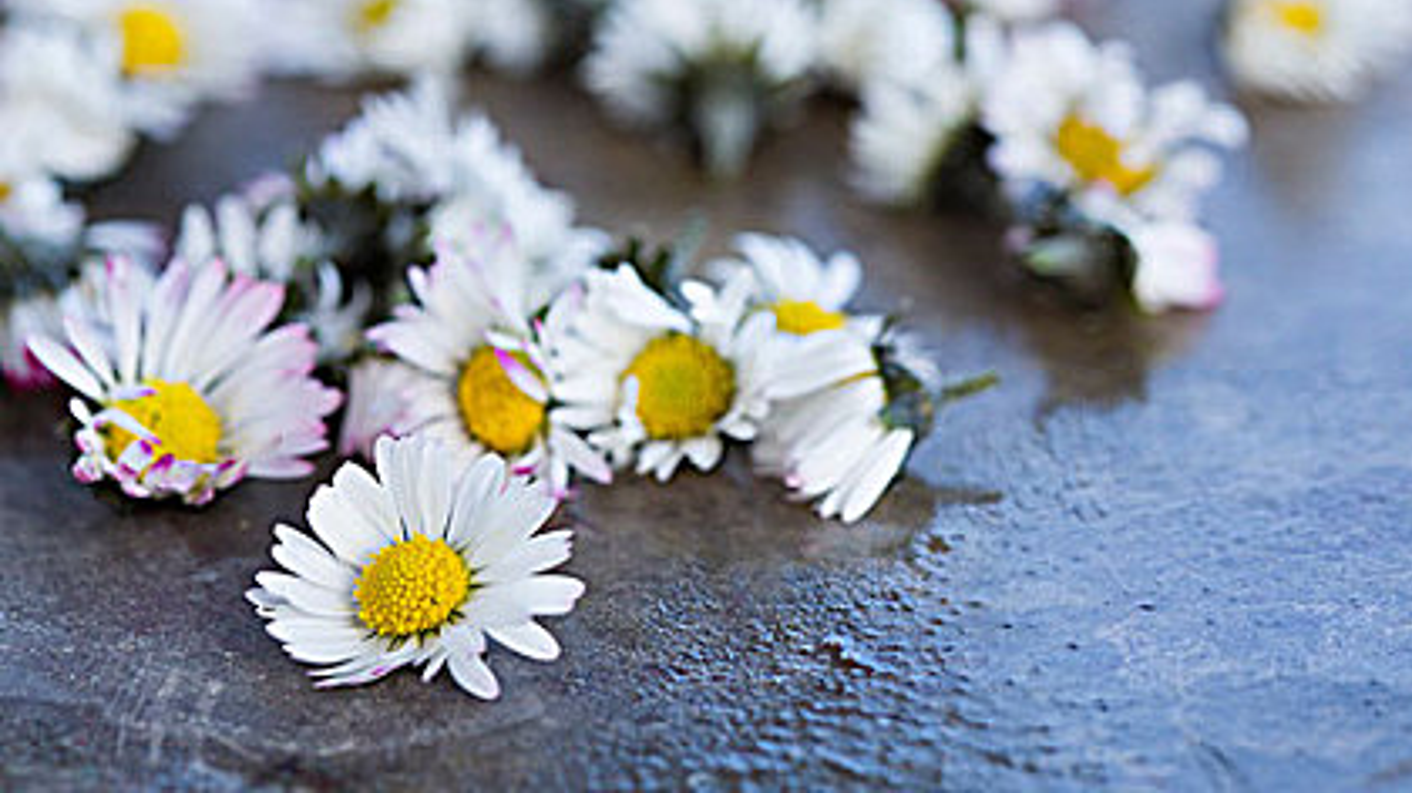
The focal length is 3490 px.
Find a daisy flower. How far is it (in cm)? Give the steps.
Pixel: (418, 569)
Endpoints: (250, 596), (569, 546)
Size in the image = √((569 − 250)² + (596 − 546)²) = 323 px
True size ≈ 2.2 cm
Depth = focal length × true size ÷ size in the image = 3490 × 2.2 ÷ 323 = 23.8 cm
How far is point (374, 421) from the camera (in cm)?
25.7
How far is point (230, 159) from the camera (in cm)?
31.0
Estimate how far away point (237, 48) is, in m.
0.321
